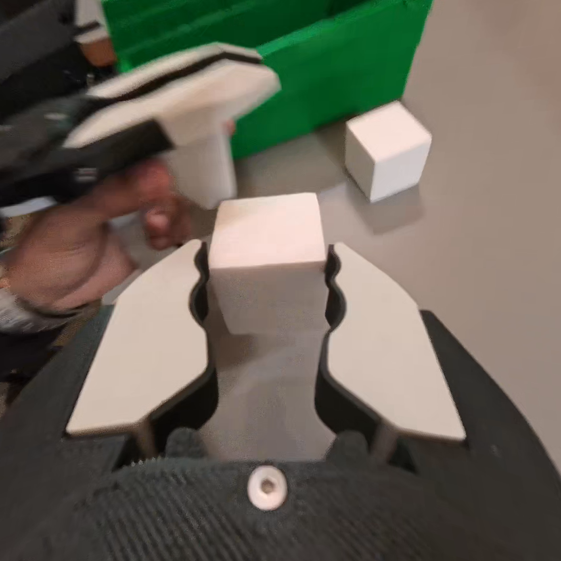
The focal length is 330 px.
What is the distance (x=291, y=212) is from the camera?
146mm

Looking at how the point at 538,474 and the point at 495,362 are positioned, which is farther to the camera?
the point at 495,362

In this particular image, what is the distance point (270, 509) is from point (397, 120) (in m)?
0.281

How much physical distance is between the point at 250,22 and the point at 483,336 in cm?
43.5

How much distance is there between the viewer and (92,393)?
0.068m

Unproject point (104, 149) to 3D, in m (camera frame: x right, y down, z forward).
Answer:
(-0.070, -0.052, 0.123)

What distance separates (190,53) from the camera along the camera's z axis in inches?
6.35

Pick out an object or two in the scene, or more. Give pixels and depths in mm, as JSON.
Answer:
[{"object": "grey table", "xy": [510, 211], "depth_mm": 266}, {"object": "green bin", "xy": [322, 64], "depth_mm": 270}, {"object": "pale block", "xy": [206, 165], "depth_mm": 154}, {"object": "white foam cube", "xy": [265, 245], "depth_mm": 136}]

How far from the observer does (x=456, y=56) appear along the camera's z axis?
352mm

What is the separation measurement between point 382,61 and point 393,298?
0.289 metres

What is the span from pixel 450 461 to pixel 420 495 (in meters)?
0.012

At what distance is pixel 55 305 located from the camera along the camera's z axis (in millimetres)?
200

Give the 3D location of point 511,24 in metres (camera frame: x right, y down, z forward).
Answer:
(0.259, -0.290, 0.359)

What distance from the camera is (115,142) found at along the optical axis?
0.403 feet

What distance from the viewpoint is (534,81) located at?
319 mm

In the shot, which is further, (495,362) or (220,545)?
(495,362)

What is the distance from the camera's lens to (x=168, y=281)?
0.334 feet
